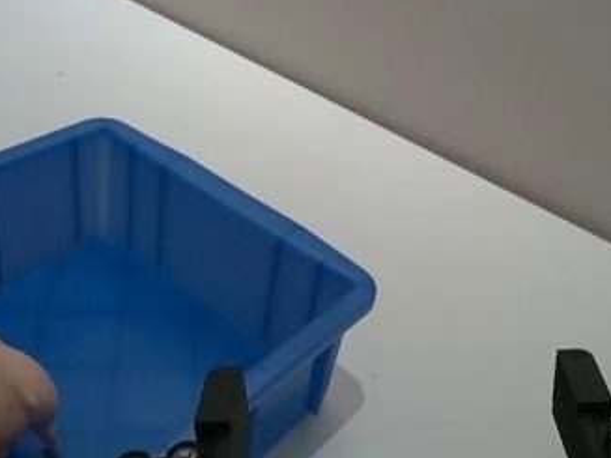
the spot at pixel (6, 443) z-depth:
276 millimeters.
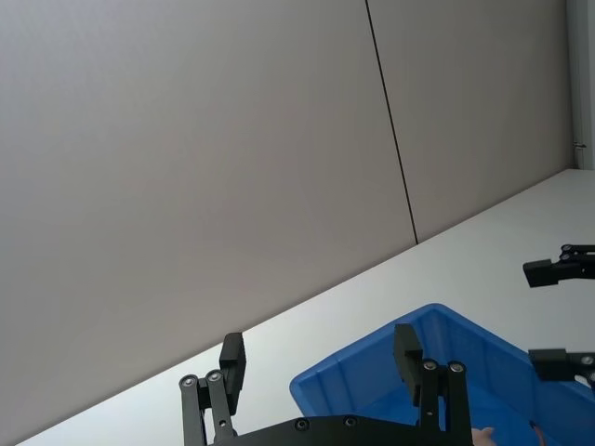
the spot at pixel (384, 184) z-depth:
639 millimeters.
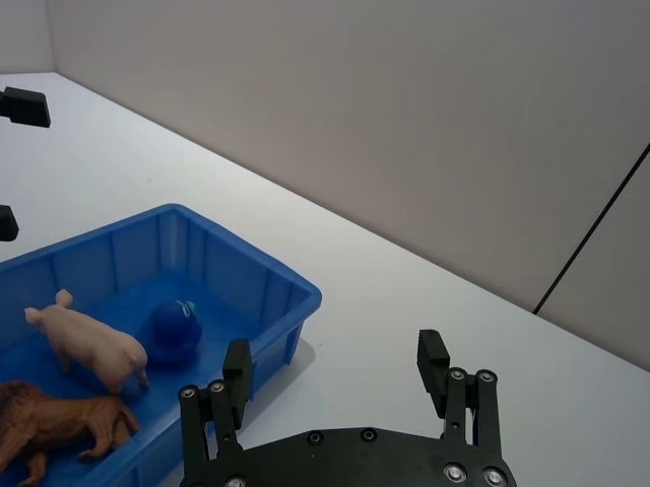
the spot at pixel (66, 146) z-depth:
580 millimeters.
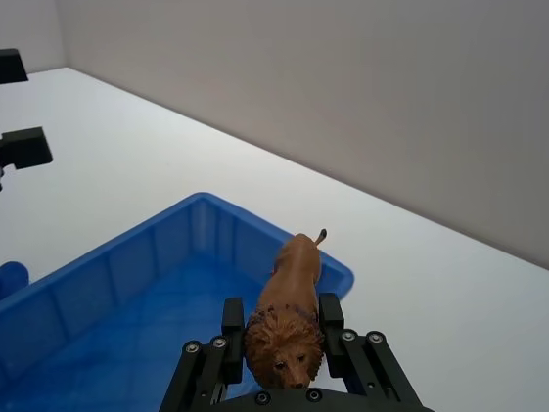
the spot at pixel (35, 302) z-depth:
270 millimeters.
